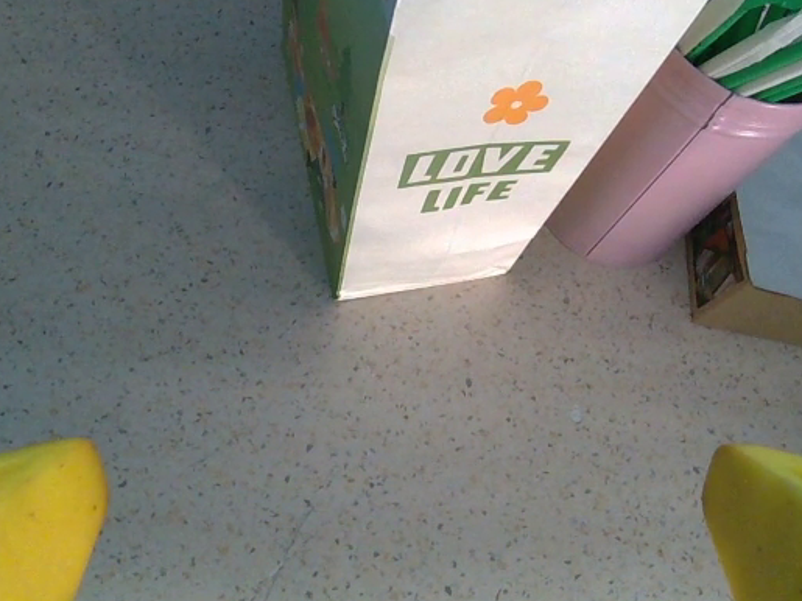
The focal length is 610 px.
Query: Is the pointing axis of your fingers within 0.033 m of the white paper bag at (519, 69)?
A: No B: Yes
Result: A
Query: Give the along-axis distance from the fingertip plane to the white paper bag at (519, 69).
A: 0.268 m B: 0.149 m
Result: B
